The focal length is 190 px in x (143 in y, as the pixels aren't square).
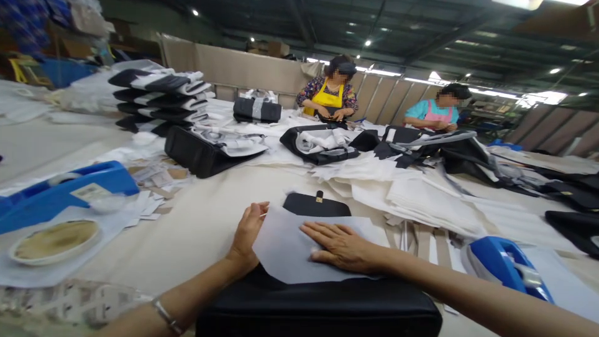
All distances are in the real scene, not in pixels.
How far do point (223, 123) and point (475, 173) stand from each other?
4.336 feet

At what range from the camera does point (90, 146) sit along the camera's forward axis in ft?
2.265

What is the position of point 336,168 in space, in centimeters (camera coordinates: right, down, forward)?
(12.3, 0.0, 63.2)

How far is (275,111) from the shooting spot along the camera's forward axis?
44.08 inches

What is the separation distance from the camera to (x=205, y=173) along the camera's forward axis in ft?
1.965

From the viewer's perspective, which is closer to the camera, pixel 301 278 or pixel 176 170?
pixel 301 278

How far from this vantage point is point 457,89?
57.39 inches

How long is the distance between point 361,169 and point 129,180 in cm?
61.2

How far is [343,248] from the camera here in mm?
331

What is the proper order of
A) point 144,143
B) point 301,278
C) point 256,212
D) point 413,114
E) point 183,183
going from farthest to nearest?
point 413,114, point 144,143, point 183,183, point 256,212, point 301,278

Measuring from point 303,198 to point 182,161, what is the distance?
42.0 cm

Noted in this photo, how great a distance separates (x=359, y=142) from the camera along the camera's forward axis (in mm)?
914

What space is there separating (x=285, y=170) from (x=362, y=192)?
0.278 meters

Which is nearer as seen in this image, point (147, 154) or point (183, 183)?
point (183, 183)

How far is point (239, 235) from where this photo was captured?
13.01 inches

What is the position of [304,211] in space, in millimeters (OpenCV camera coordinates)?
(15, 143, 498)

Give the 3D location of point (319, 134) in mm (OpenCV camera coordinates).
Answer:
(84, -182, 778)

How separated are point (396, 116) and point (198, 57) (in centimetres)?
322.0

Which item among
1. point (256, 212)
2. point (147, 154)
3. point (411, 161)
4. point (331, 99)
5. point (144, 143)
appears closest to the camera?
point (256, 212)

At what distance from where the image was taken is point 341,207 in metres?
0.564

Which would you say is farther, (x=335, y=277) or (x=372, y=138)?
(x=372, y=138)

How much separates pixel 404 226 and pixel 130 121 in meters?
1.133

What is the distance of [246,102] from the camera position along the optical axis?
1.088 meters
